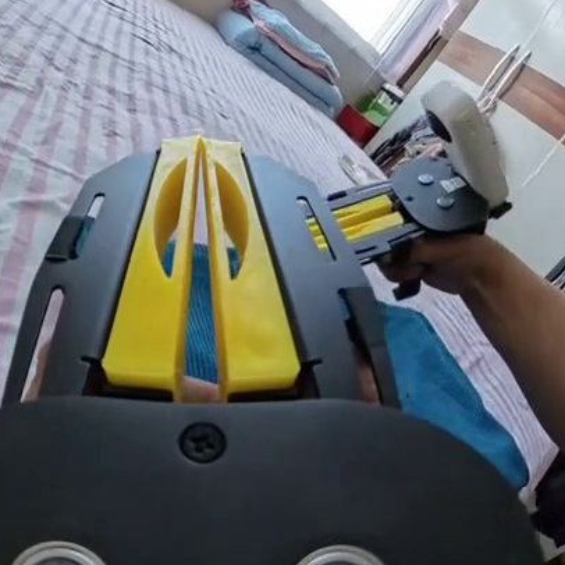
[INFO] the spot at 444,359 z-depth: 0.834 meters
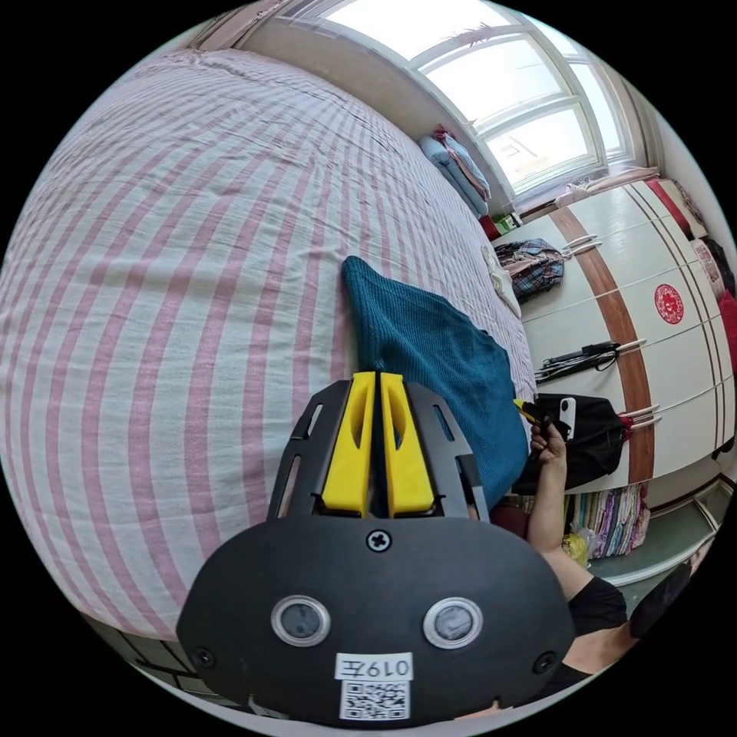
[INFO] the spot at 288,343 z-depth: 0.232 meters
